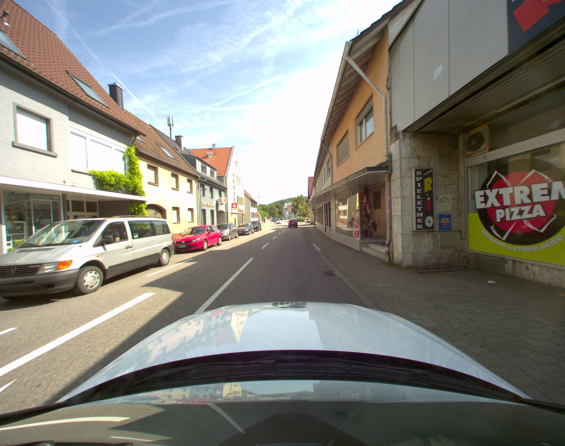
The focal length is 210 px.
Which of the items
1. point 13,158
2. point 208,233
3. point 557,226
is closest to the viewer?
point 557,226

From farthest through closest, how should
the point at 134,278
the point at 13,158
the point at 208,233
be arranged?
the point at 208,233
the point at 13,158
the point at 134,278

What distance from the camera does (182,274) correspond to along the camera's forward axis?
6.12 meters

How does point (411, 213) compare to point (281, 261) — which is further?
point (281, 261)

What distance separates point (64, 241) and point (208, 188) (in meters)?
19.5

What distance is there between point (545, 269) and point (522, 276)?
0.42 metres

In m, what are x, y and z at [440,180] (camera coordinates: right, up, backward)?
(4.44, 1.16, -6.08)

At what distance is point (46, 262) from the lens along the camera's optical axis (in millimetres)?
4506

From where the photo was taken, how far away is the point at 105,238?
212 inches

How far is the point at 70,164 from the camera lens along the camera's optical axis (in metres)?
9.02

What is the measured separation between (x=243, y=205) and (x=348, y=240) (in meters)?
33.2

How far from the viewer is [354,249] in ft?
30.7

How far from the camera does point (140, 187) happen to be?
12398 millimetres

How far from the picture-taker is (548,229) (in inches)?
146

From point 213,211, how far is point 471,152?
78.1 ft

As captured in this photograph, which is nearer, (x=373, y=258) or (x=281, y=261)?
(x=373, y=258)

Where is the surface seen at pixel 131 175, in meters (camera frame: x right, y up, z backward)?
(-8.93, 2.63, -12.21)

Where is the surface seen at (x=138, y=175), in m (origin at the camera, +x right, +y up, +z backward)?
(-8.78, 2.70, -12.51)

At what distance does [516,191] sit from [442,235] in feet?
7.18

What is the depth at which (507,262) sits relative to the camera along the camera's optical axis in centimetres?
440

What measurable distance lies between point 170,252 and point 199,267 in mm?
2290

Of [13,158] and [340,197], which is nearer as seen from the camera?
[13,158]

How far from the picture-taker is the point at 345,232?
41.1 ft
